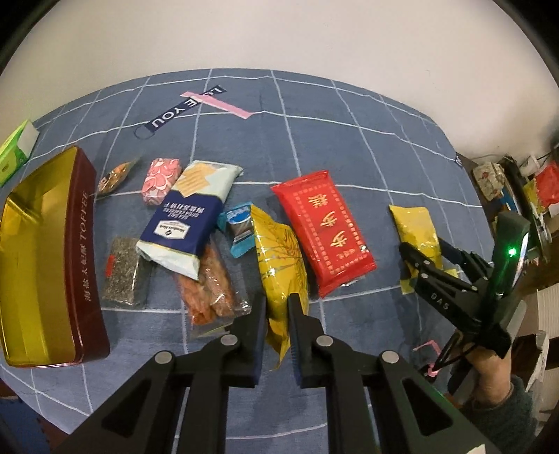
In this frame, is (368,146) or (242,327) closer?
(242,327)

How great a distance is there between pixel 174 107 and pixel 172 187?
6.68 inches

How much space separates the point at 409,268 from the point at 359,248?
3.57 inches

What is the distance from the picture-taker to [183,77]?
281 mm

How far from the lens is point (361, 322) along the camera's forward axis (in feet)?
0.618

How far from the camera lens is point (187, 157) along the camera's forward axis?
8.69 inches

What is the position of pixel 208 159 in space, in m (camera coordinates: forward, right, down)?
(0.224, -0.076, -0.093)

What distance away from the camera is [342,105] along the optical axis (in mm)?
314

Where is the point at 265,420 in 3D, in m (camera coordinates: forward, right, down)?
(0.140, -0.009, 0.159)

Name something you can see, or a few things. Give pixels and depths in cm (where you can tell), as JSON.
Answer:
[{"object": "nut pack", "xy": [114, 176], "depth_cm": 17.8}, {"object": "green box", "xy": [15, 150]}, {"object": "red packet", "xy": [323, 233], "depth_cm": 17.9}, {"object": "blue cracker bag", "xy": [188, 217], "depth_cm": 16.3}, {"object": "small blue cookie pack", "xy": [238, 226], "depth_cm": 17.5}, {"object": "yellow snack bag", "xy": [278, 258], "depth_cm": 11.9}]

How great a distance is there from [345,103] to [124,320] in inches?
17.83

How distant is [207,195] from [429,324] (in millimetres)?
288

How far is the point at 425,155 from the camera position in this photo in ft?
1.047

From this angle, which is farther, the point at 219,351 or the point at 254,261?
the point at 254,261

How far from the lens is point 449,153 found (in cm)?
35.8

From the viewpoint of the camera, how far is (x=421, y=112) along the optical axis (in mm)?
402

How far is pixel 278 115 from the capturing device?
27.0 cm
